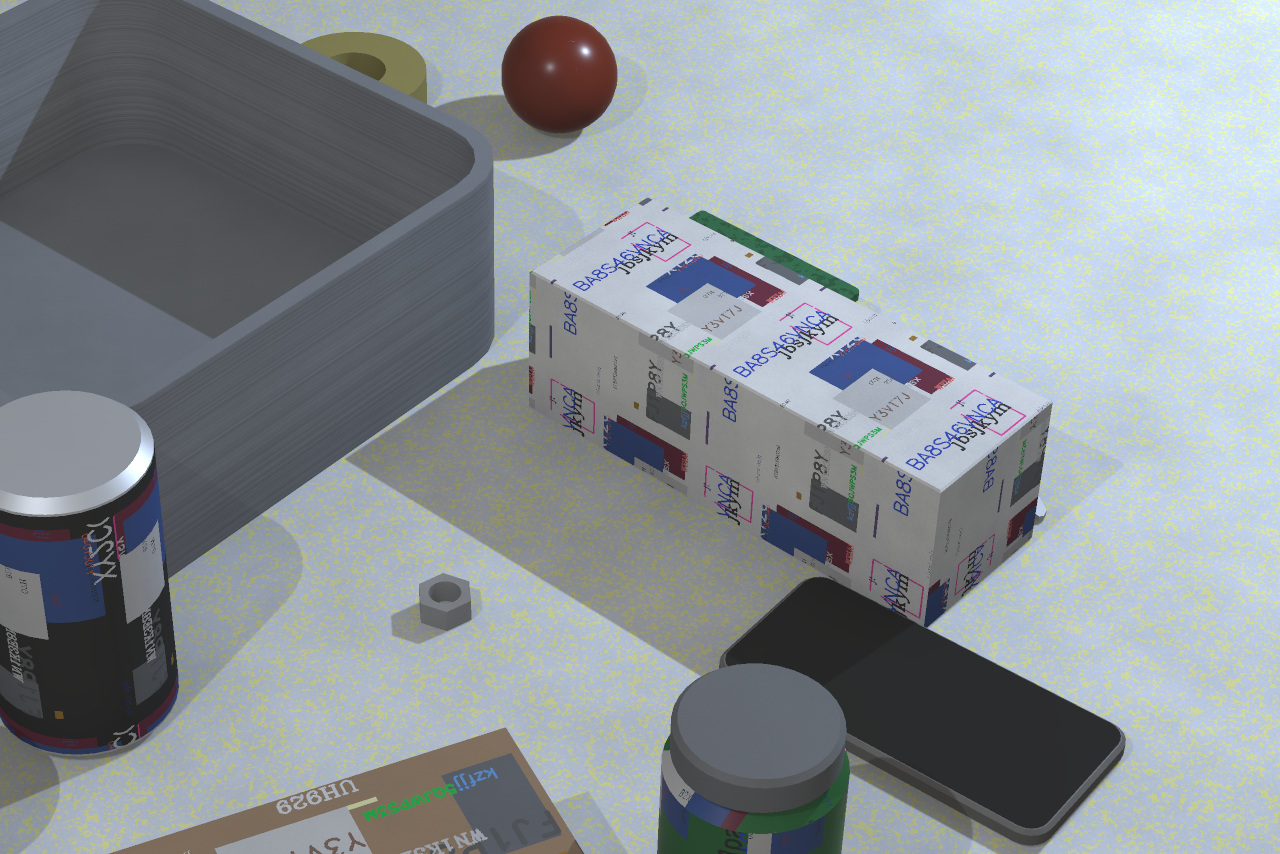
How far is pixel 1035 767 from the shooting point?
1.01 meters

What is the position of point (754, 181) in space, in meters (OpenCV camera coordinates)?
(0.054, -0.115, 1.310)

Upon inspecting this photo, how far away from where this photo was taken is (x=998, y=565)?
3.615 ft

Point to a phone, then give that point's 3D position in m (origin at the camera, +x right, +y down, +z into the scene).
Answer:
[938, 710], at (0.110, 0.104, 1.028)

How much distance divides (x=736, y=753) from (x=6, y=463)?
269 millimetres

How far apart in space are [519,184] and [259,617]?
0.31m

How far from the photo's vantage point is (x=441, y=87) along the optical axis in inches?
53.81

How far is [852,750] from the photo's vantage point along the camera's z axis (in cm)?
101.7

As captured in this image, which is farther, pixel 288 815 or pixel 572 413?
pixel 572 413

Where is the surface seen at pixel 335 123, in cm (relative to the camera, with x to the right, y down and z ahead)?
(-13.3, -13.3, 122.3)

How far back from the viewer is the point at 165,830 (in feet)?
3.22

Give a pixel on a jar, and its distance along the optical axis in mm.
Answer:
(754,766), 874 mm

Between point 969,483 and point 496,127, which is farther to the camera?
point 496,127

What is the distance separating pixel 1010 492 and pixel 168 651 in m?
0.33

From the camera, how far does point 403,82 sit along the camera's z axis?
1334 millimetres

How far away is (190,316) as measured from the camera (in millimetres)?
1211

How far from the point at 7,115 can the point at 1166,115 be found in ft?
1.81

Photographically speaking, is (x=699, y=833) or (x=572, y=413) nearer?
(x=699, y=833)

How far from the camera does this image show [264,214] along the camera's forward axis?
127.3 cm
